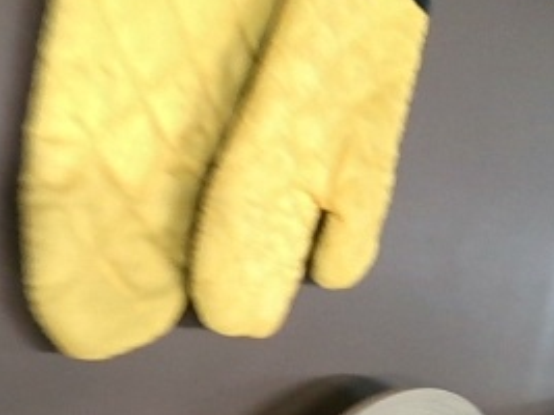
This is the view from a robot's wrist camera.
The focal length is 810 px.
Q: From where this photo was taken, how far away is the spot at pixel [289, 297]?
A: 427 millimetres
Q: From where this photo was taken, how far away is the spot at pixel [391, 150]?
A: 480 millimetres
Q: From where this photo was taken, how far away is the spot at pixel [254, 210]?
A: 392 millimetres
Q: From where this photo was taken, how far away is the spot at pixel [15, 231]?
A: 332 millimetres
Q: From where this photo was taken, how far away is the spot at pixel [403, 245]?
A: 546 millimetres
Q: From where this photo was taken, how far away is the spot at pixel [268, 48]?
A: 396 millimetres
